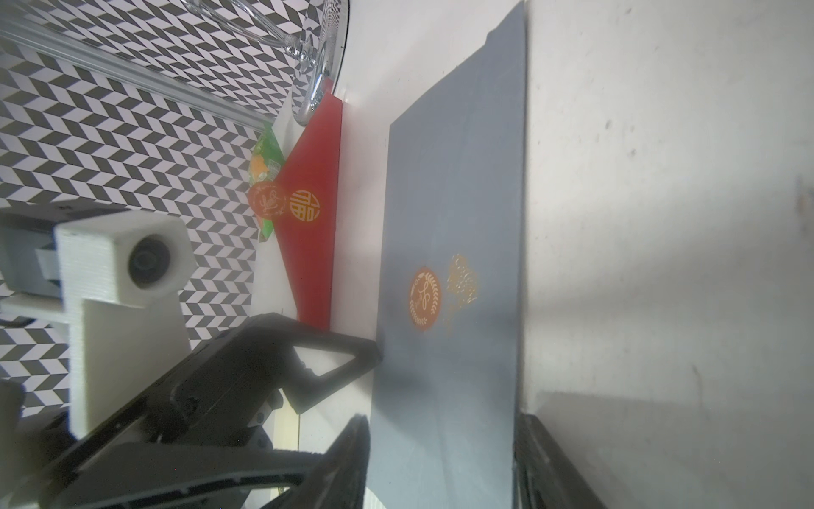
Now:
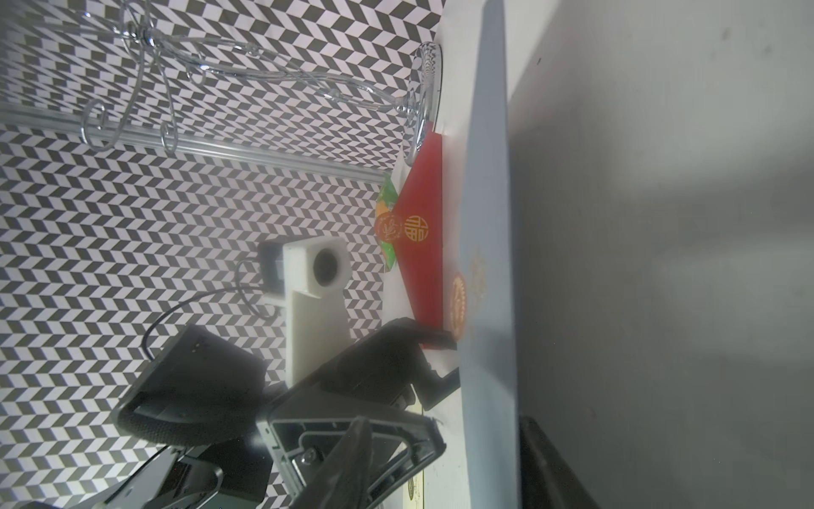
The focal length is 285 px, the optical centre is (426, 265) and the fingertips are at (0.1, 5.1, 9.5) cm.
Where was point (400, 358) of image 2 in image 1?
[267, 362]
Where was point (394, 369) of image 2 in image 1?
[257, 375]
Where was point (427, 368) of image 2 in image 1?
[301, 367]
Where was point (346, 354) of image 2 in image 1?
[189, 374]
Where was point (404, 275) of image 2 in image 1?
[286, 259]
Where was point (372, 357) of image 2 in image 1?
[229, 370]
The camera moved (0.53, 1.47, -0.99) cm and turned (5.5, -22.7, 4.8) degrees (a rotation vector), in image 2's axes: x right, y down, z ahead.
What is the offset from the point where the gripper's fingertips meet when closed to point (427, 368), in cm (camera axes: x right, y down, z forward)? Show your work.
Same point in image 1: (301, 367)
Lens distortion: small
With the camera's turn undone = (301, 367) rotated by (-5.5, 22.7, -4.8) degrees = (428, 395)
Parallax in y = 395 - 368 = 27 px
Pixels from centre = 395 - 265 = 130 px
Depth = (focal length * move down - pixels from centre * move ahead) / parallax = (285 * 1.47 - 130 * (-0.99)) / 27 = (418.95 - (-128.7)) / 27 = 547.65 / 27 = 20.3 cm
Right of the camera ≈ 0.1 cm
Down from the camera ≈ 6.9 cm
From the fingertips = (right, down, depth) - fingertips = (0.1, 6.9, 20.3) - (0.1, 5.1, 9.5) = (0.0, 1.8, 10.8) cm
If I closed now, would that point be between the fingertips? no
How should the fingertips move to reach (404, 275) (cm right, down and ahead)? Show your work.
Same point in image 1: (286, 259)
Lens distortion: small, but non-square pixels can throw off triangulation
Depth ≈ 26.5 cm
Right of the camera = (x - centre x) * depth / focal length = (404 - 426) * 26.5 / 285 = -2.0 cm
Down from the camera = (y - centre y) * depth / focal length = (275 - 265) * 26.5 / 285 = 0.9 cm
From the fingertips = (right, down, depth) - fingertips = (-2.0, 0.9, 26.5) - (0.1, 5.1, 9.5) = (-2.1, -4.2, 17.0) cm
If I closed now, would that point be between the fingertips? no
